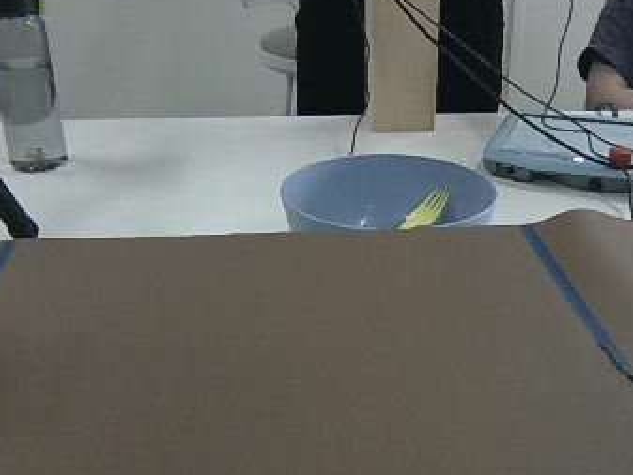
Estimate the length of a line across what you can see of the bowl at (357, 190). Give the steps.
Physical span ≈ 19.4 cm
Edges: (280, 192), (494, 192)
Span in the image = 494 - 280 = 214 px
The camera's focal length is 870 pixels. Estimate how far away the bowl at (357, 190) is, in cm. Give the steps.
Depth = focal length · physical span / span in the image = 870 · 19.4 / 214 = 78.9 cm
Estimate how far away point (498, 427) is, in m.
0.46
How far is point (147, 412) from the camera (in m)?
0.47
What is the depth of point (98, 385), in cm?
48.8
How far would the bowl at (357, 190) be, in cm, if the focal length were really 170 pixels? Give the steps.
Depth = focal length · physical span / span in the image = 170 · 19.4 / 214 = 15.4 cm
